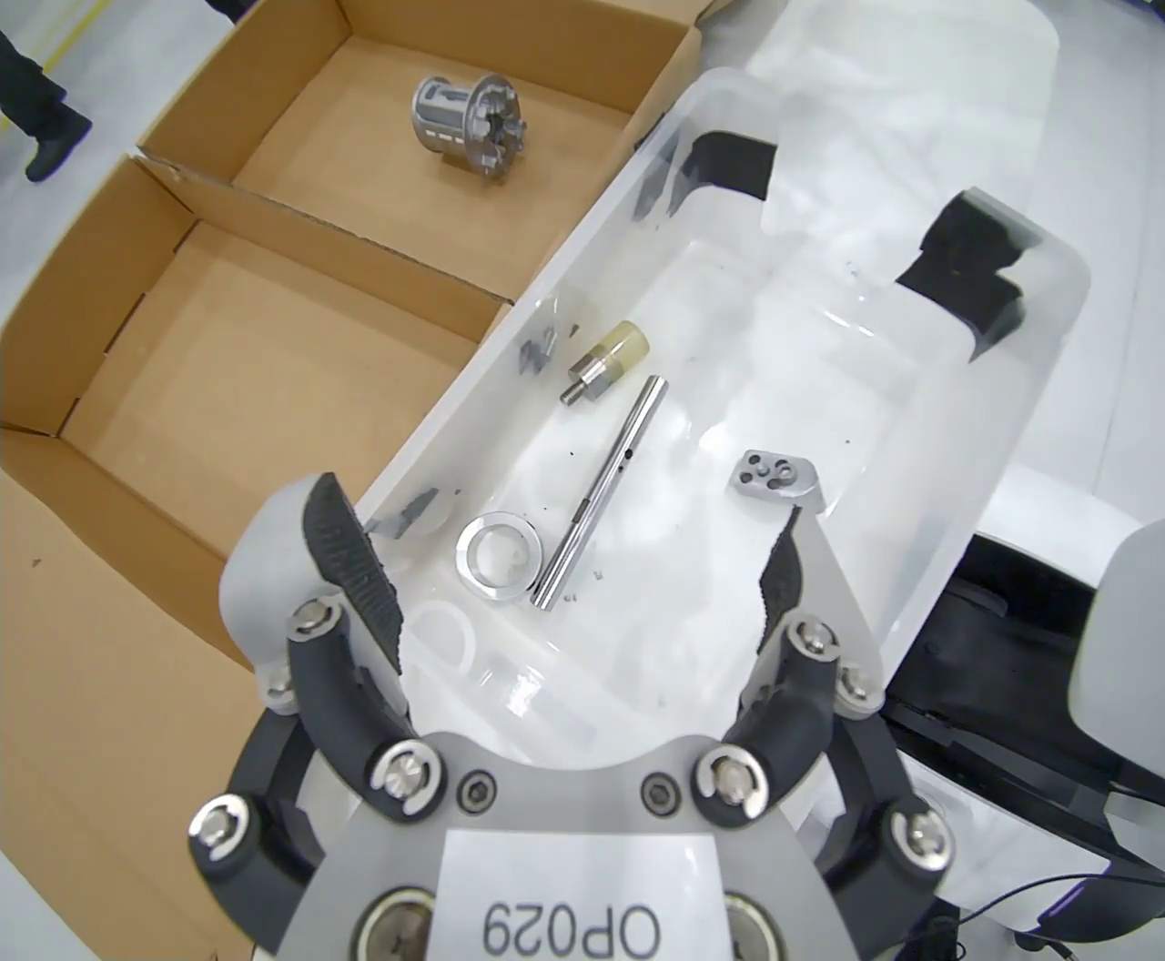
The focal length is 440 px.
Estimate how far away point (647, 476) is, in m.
0.254
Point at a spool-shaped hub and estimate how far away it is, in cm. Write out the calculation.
Position in the image: (468, 136)
Opposite edges: (416, 90), (523, 140)
Apparent size = sqrt((523 - 416)**2 + (140 - 90)**2) = 118 px
True size ~ 7.7 cm
Distance from the camera = focal length * true size / apparent size = 440 * 7.7 / 118 = 28.7 cm
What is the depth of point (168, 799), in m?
0.217
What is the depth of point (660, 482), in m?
0.253
